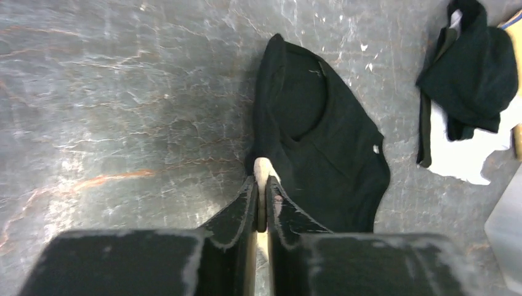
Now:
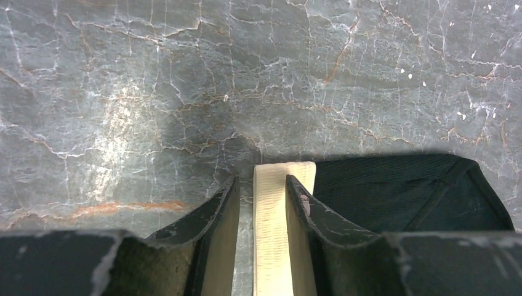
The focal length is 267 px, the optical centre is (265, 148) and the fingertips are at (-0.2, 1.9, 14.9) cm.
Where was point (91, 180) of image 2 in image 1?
[84, 162]
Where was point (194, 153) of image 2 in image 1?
[152, 135]
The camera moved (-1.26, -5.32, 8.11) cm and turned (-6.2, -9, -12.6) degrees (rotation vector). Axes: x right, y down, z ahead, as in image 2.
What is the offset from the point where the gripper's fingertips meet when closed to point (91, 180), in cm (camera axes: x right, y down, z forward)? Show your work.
Same point in image 1: (84, 162)
Lens distortion: small
With the camera's turn undone = (84, 162) rotated by (6.2, 9, 12.6) degrees = (143, 101)
Parallax in y = 101 - 180 = -79 px
Pixels from centre = 101 - 148 = -47 px
Depth = (focal length × move down - pixels from centre × move ahead) / parallax = (267 × (-5.32) - (-47) × 8.11) / (-79) = (-1420.44 - (-381.17)) / (-79) = -1039.27 / (-79) = 13.2 cm
Right of the camera = (x - centre x) × depth / focal length = (91 - 265) × 13.2 / 267 = -8.6 cm
Down from the camera = (y - centre y) × depth / focal length = (180 - 148) × 13.2 / 267 = 1.6 cm
From the fingertips = (right, down, depth) - fingertips = (-8.6, 1.6, 13.2) - (-0.2, 1.9, 14.9) = (-8.4, -0.3, -1.7) cm
Is that point where the fingertips would close? no
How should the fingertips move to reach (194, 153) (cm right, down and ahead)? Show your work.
Same point in image 1: (152, 135)
Lens distortion: small
With the camera's turn undone = (152, 135) rotated by (6.2, 9, 12.6) degrees = (205, 88)
Parallax in y = 88 - 153 = -65 px
Pixels from centre = 88 - 148 = -60 px
Depth = (focal length × move down - pixels from centre × move ahead) / parallax = (267 × (-5.32) - (-60) × 8.11) / (-65) = (-1420.44 - (-486.6)) / (-65) = -933.84 / (-65) = 14.4 cm
Right of the camera = (x - centre x) × depth / focal length = (194 - 265) × 14.4 / 267 = -3.8 cm
Down from the camera = (y - centre y) × depth / focal length = (153 - 148) × 14.4 / 267 = 0.3 cm
From the fingertips = (right, down, depth) - fingertips = (-3.8, 0.3, 14.4) - (-0.2, 1.9, 14.9) = (-3.6, -1.6, -0.5) cm
Is that point where the fingertips would close? maybe
